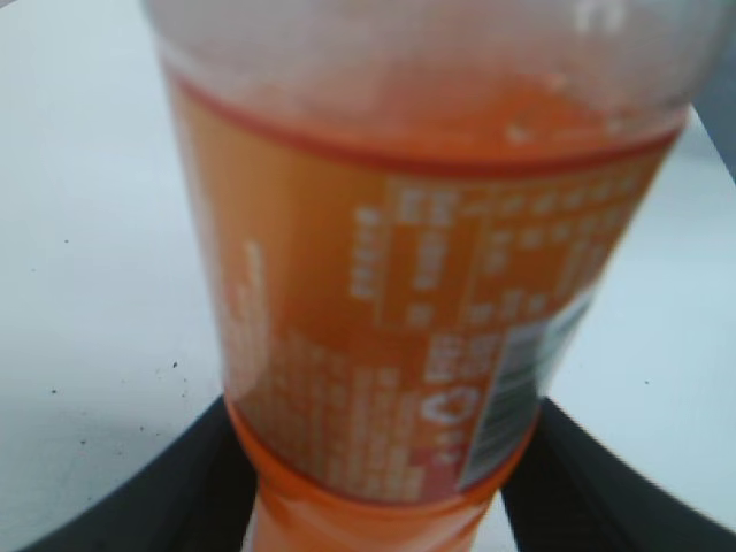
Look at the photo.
* **camera-to-spot at pixel (50, 496) distance:** 6.1 inches
* **the spot at pixel (584, 526)-the spot at pixel (178, 291) closer to camera:** the spot at pixel (584, 526)
* **the spot at pixel (54, 193) observed depth:** 10.0 inches
* **the spot at pixel (689, 421) compared to the spot at pixel (85, 102), nearer:** the spot at pixel (689, 421)
* **the spot at pixel (199, 327) to the spot at pixel (689, 421) straight line:** 6.7 inches
* **the spot at pixel (199, 327) camera depth:** 8.0 inches
